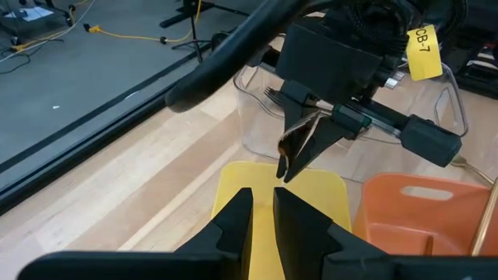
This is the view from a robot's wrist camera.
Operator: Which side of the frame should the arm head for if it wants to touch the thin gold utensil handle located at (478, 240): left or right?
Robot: right
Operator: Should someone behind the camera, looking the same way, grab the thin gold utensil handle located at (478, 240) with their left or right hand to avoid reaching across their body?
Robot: right
